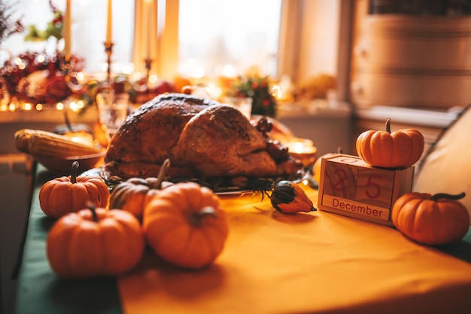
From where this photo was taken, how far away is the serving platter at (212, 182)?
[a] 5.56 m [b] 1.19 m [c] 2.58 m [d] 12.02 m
[b] 1.19 m
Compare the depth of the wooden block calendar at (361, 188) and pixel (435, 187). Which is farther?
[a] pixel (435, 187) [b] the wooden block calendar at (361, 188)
[a] pixel (435, 187)
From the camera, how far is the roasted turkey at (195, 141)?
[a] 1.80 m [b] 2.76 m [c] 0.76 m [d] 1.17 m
[d] 1.17 m
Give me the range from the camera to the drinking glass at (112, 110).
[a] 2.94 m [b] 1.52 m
[b] 1.52 m
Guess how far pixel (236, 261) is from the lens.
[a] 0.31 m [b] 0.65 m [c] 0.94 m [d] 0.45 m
[c] 0.94 m
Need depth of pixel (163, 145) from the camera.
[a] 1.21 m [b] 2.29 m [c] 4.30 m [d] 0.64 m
[a] 1.21 m
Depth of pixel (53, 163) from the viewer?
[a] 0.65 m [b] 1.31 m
[b] 1.31 m
